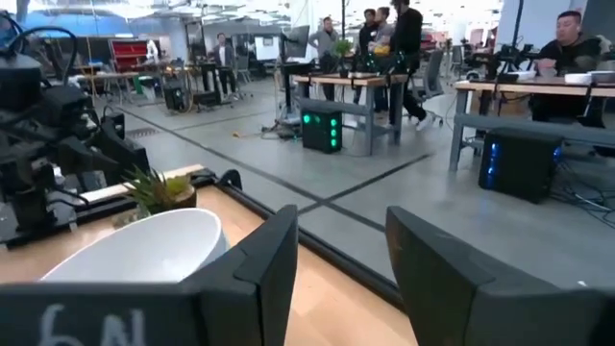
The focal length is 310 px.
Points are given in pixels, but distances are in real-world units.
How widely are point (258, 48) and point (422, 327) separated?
6.201 metres

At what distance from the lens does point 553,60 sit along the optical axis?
2.391 m

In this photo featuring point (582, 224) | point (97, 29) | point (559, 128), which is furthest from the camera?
point (97, 29)

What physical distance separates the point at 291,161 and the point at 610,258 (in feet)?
9.147

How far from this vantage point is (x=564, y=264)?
5.943 feet

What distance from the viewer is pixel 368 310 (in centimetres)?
40.6

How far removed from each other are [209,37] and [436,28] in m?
3.969

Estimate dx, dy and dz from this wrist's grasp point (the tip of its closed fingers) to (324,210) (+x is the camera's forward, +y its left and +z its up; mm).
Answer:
(2448, -139, -296)

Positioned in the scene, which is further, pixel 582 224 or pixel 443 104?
pixel 443 104

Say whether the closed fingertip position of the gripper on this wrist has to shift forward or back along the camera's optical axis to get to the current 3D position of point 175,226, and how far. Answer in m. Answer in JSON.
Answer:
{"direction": "forward", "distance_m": 0.196}

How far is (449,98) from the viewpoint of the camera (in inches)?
218.61

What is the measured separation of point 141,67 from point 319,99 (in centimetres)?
337.0

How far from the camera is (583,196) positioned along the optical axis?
256.0 cm

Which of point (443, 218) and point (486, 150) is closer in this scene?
point (443, 218)

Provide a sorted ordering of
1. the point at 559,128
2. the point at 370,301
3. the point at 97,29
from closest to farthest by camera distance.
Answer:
the point at 370,301 → the point at 559,128 → the point at 97,29

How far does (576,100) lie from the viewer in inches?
99.57

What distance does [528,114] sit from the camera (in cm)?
286.4

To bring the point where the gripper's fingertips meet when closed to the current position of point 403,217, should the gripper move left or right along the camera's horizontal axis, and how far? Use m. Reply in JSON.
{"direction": "right", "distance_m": 0.019}

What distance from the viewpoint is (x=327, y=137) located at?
152.18 inches

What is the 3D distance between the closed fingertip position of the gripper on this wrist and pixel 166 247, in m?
0.254

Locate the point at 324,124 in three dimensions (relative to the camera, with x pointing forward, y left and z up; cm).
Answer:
(384.0, -22.5, 58.6)

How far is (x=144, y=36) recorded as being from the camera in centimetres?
542.5

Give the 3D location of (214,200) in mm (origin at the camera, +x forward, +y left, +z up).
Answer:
(745, 220, -69)

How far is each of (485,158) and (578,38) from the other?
3.623 feet

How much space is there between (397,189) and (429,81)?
253.9 cm

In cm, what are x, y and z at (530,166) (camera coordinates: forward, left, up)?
(248.9, -182.6, 4.1)

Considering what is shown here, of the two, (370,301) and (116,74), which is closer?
(370,301)
